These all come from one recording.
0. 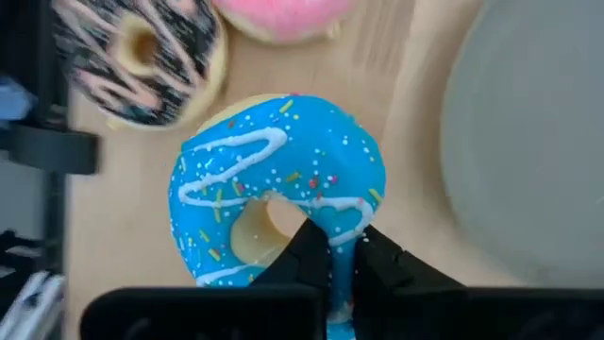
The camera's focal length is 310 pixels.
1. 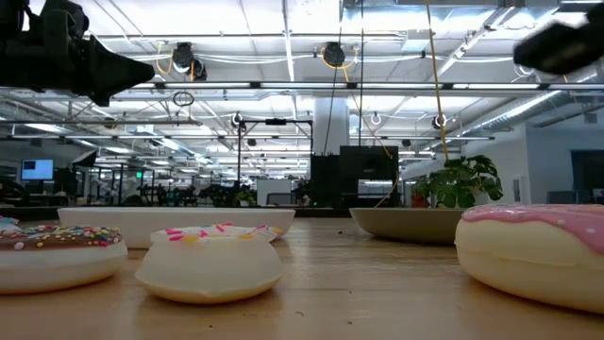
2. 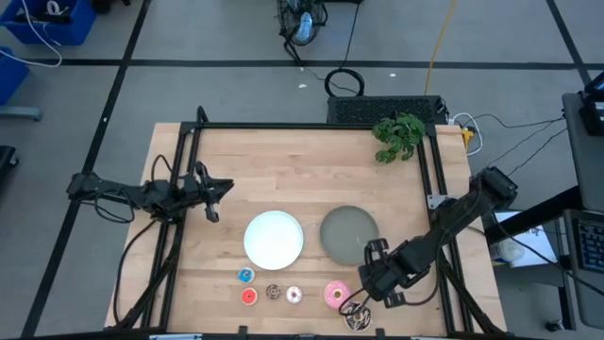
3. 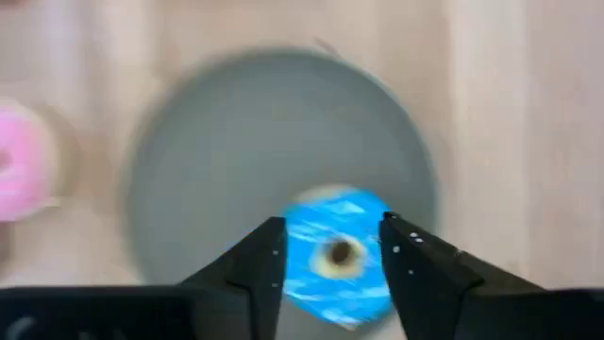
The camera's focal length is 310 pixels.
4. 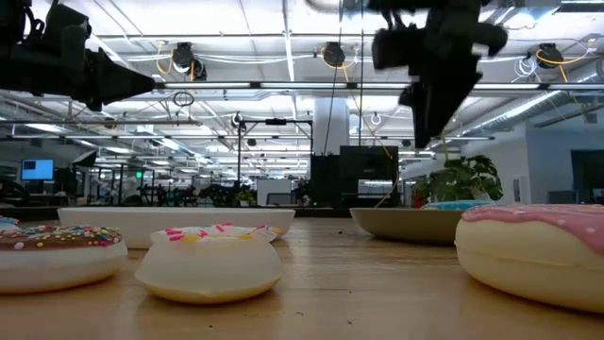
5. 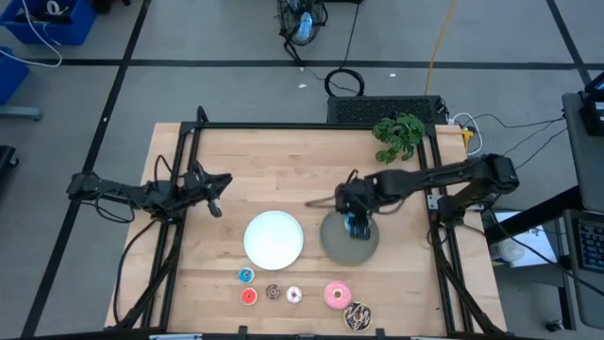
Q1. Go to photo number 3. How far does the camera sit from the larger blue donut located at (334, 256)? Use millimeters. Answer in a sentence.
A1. Measured from the camera, the larger blue donut located at (334, 256) is 185 mm away.

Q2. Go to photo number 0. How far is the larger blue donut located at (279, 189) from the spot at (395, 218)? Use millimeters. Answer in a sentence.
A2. The vector from the larger blue donut located at (279, 189) to the spot at (395, 218) has a length of 114 mm.

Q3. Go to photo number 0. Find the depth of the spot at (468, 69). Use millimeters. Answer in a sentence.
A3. The spot at (468, 69) appears at a camera distance of 153 mm.

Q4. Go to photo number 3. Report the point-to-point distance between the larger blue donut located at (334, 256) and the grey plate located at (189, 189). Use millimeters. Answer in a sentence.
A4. The distance of the larger blue donut located at (334, 256) from the grey plate located at (189, 189) is about 106 mm.

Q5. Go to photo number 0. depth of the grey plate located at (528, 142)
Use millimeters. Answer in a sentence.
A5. The range from the camera to the grey plate located at (528, 142) is 162 mm.

